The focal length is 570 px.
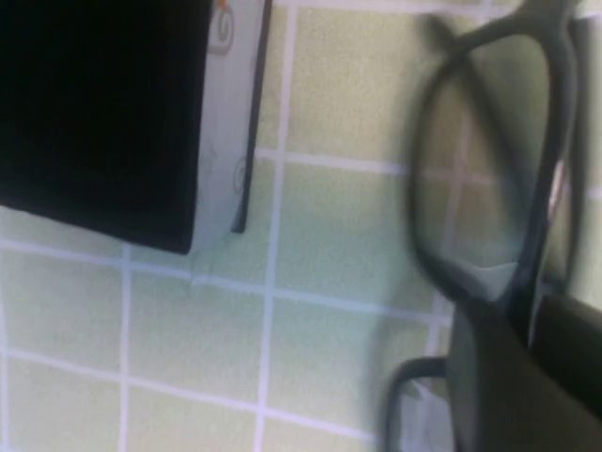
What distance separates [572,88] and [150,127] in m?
0.103

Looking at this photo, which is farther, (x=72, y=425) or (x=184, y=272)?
(x=72, y=425)

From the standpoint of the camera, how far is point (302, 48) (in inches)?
6.49

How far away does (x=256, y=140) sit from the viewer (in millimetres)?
175

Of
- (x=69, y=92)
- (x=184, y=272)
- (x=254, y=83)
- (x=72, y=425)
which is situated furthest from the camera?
(x=72, y=425)

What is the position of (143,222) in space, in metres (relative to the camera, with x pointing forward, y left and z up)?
(0.146, 0.040, 0.004)

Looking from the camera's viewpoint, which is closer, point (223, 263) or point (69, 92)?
point (69, 92)

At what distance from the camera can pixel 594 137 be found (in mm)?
148

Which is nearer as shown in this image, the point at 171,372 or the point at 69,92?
the point at 69,92

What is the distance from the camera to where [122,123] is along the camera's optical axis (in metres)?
0.141

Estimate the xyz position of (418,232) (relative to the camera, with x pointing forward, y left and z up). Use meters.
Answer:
(0.165, -0.034, 0.002)

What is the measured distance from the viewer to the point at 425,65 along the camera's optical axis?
15.4cm

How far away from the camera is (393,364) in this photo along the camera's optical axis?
176 mm

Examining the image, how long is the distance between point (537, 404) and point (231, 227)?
11.9cm

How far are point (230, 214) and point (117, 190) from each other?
0.036 m

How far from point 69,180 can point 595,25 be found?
0.136m

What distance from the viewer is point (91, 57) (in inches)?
5.53

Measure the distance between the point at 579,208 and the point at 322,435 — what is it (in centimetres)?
10.5

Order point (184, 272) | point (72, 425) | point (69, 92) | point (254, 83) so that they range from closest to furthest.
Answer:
point (69, 92) < point (254, 83) < point (184, 272) < point (72, 425)

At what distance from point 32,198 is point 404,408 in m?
0.124

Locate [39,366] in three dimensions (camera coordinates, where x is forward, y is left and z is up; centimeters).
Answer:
(21.7, 9.8, -4.8)

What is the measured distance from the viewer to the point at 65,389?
0.215 meters

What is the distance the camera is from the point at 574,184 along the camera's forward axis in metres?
0.148
